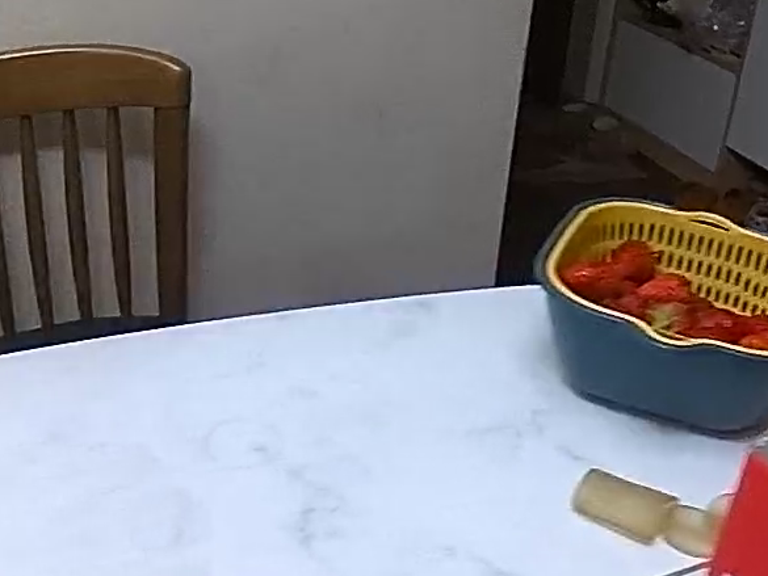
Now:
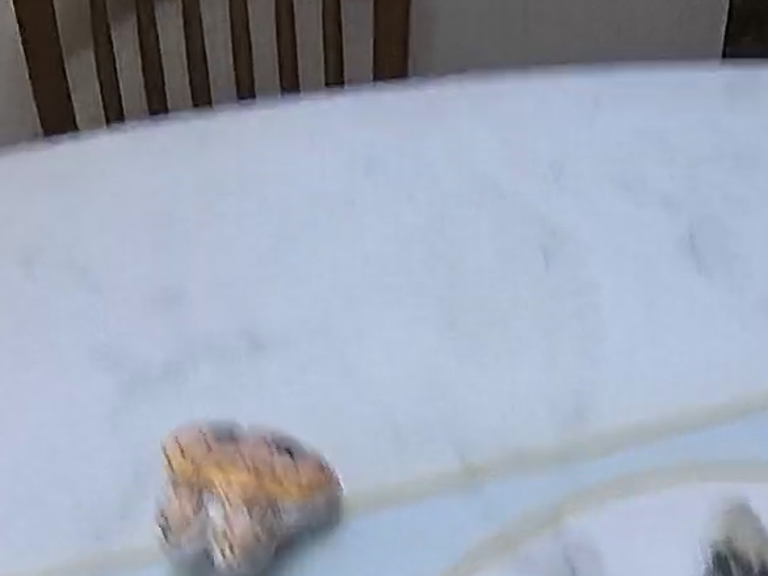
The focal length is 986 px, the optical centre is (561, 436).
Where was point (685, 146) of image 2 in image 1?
[332, 402]
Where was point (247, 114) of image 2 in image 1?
out of view
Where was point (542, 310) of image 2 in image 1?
out of view
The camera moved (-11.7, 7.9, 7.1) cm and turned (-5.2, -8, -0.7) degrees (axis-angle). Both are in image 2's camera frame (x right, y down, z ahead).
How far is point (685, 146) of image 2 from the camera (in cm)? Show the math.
Same point in image 1: (332, 402)
Lens distortion: too large to triangulate
Estimated depth ≈ 49.0 cm
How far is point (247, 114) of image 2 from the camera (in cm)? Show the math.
Same point in image 1: out of view, so can't triangulate
Estimated depth ≈ 48.7 cm
